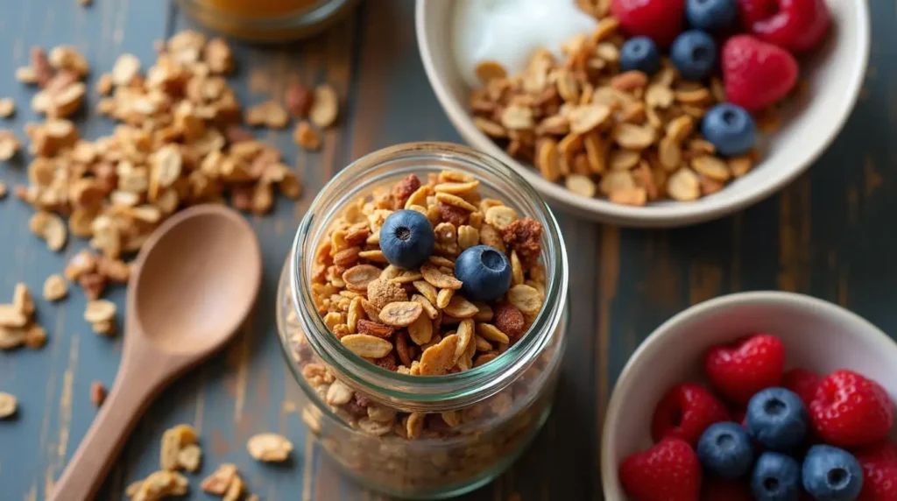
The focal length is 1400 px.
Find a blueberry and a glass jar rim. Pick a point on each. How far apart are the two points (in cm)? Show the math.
Blueberry: pixel (777, 419), depth ≈ 37.2 cm
Glass jar rim: pixel (427, 384), depth ≈ 32.4 cm
Gap in the image plane ≈ 9.3 cm
Depth gap = 37.2 - 32.4 = 4.8 cm
Total distance = sqrt(gap in the image plane^2 + depth gap^2) = sqrt(9.3^2 + 4.8^2) = 10.5 cm
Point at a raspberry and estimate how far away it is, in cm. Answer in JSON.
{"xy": [745, 367], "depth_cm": 38.5}
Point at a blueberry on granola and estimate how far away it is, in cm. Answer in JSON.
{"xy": [407, 238], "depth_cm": 33.2}
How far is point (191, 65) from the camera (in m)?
0.441
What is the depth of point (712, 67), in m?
0.421
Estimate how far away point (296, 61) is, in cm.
44.7
